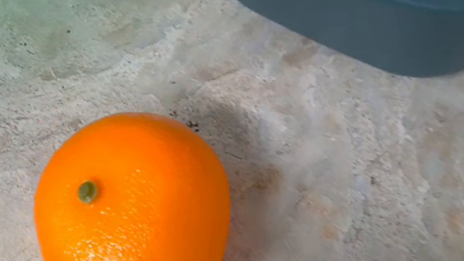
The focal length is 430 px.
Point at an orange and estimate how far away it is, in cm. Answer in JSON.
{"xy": [130, 201], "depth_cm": 14.8}
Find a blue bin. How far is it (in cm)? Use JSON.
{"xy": [410, 31], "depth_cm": 15.5}
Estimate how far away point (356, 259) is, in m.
0.183
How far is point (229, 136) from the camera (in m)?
0.211
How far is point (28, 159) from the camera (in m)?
0.232
